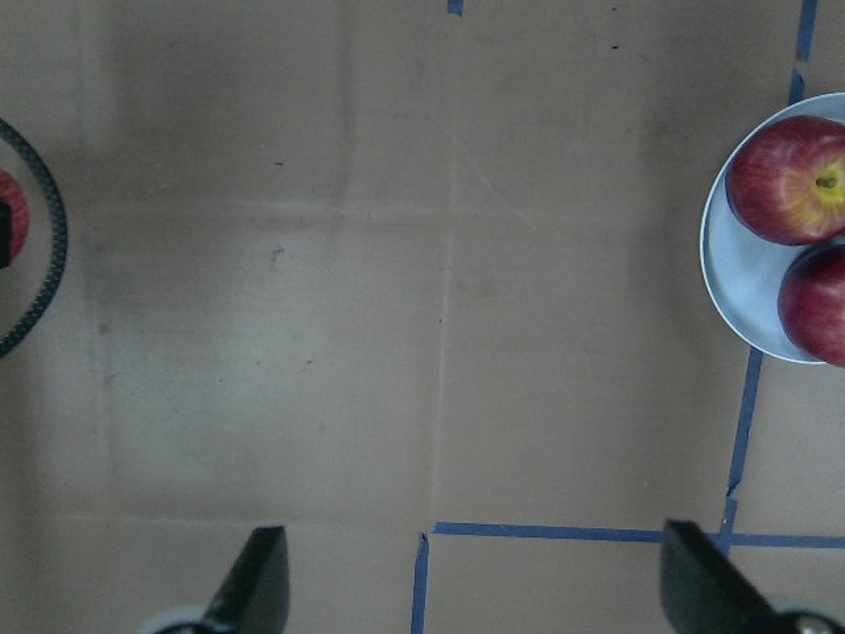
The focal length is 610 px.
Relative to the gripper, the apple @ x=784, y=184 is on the right.
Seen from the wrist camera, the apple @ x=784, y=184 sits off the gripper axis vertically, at 4.5 inches up.
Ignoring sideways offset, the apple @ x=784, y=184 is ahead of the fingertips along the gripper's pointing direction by 8.4 inches.
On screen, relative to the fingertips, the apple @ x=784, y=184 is higher.
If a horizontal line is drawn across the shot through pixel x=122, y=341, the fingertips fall below it.
